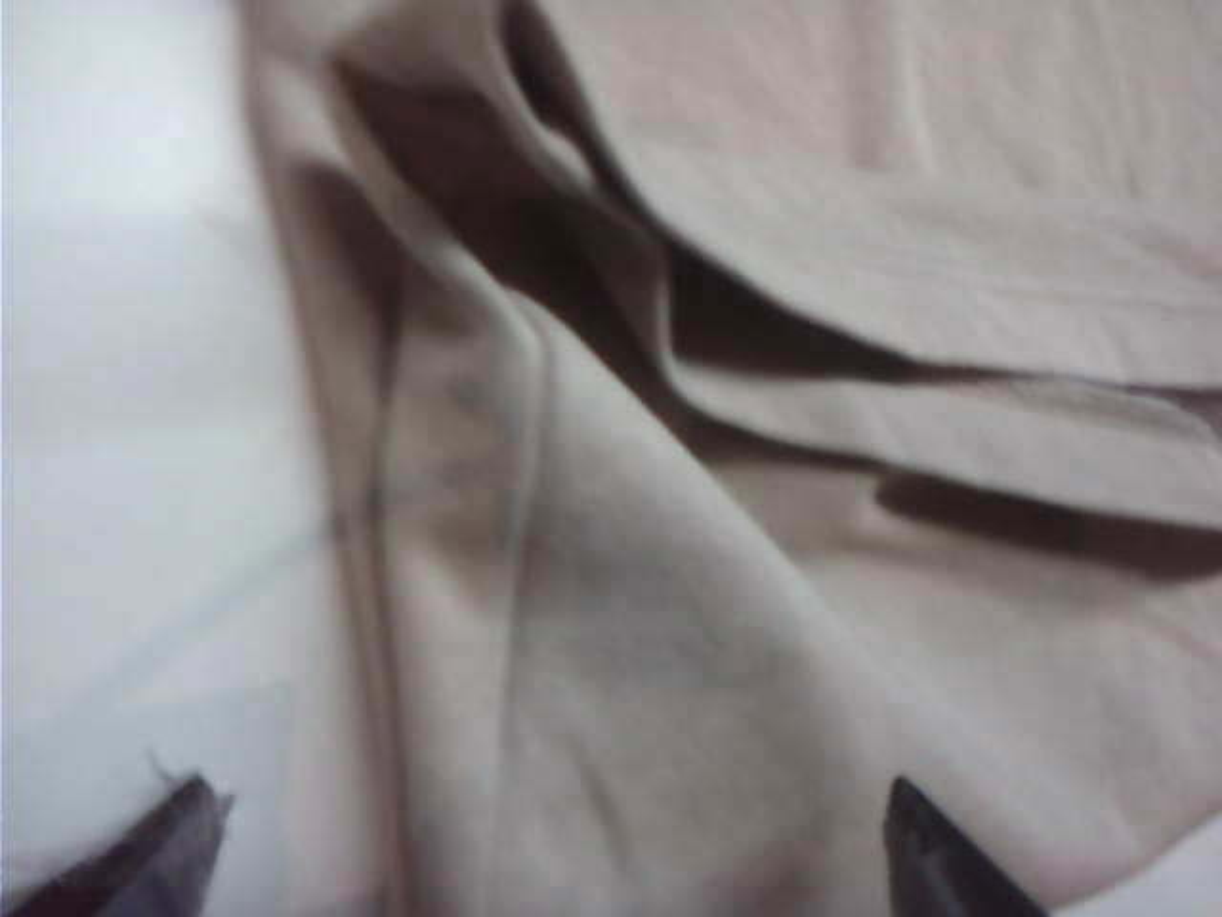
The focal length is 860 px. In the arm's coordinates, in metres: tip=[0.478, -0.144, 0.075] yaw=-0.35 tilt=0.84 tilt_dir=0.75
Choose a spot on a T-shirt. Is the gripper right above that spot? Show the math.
T-shirt: at (629, 629)
Going straight down, the gripper lands at: (477, 780)
Offset right in the image: about 0.018 m
Offset up in the image: about 0.020 m
Image right, in the arm's axes = (cos(yaw), sin(yaw)) = (cos(-0.35), sin(-0.35)) = (0.939, -0.343)
Image up, in the arm's axes = (-sin(yaw), cos(yaw)) = (0.343, 0.939)
Move = offset right * image right + offset up * image up = 0.018 * (0.939, -0.343) + 0.020 * (0.343, 0.939) = (0.024, 0.013) m
New position = tip + move = (0.478, -0.144) + (0.024, 0.013) = (0.502, -0.131) m
Length of the move = sqrt(0.024^2 + 0.013^2) = 0.027 m
Lined up (within 0.02 m)? 0.027 >= 0.02, so no
